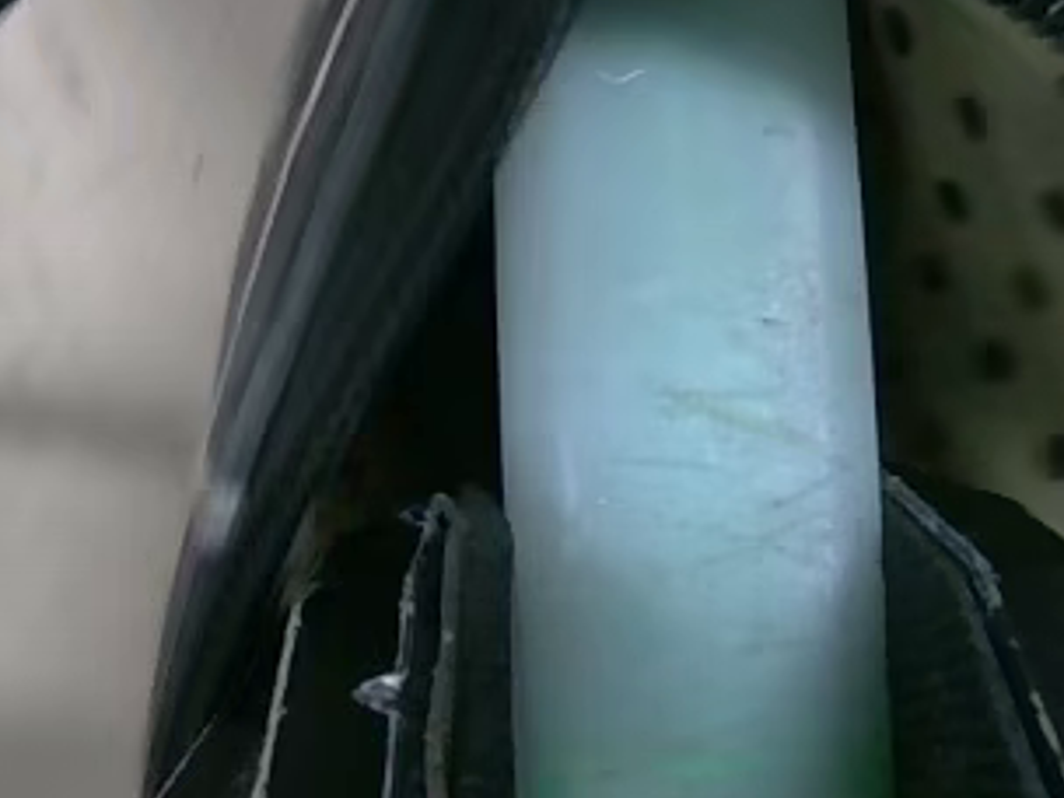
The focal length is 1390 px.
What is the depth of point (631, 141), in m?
0.086
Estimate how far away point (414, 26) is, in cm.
8.1
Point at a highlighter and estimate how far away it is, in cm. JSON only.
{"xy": [680, 379], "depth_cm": 8.5}
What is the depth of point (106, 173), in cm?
17.5
